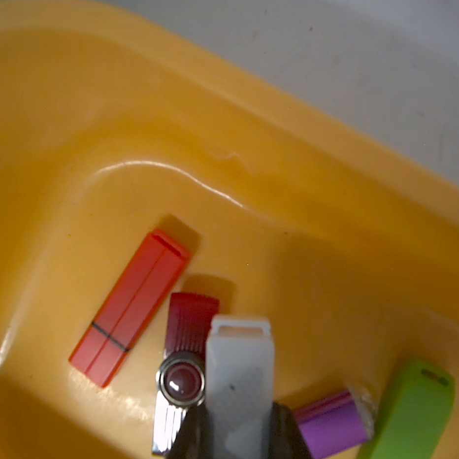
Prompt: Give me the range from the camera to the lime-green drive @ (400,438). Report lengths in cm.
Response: About 11.3 cm.

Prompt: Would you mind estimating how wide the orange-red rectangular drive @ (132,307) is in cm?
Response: About 1.7 cm.

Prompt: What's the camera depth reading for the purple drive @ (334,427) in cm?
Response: About 11.7 cm.

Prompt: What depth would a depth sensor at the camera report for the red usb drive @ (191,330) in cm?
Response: About 11.6 cm.

